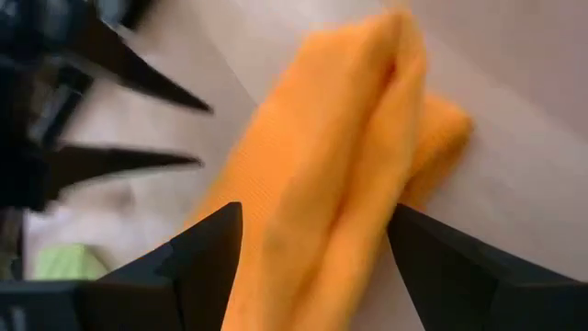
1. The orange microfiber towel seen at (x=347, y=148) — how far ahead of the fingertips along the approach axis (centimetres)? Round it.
2 centimetres
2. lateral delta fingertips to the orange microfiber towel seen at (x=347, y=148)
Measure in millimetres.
right: 11 millimetres
